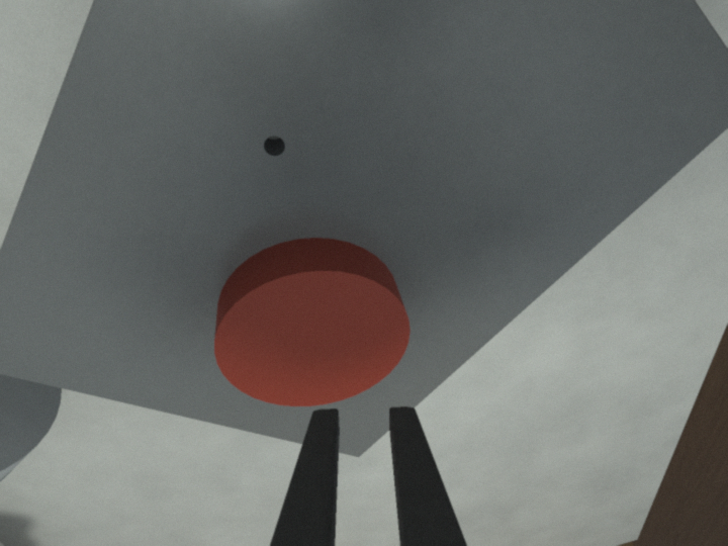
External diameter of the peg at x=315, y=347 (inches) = 2
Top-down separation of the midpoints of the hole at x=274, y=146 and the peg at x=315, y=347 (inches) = 2
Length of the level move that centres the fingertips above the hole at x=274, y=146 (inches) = 2
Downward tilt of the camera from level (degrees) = 50
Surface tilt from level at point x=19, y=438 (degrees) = 90
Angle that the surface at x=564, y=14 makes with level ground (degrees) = 0
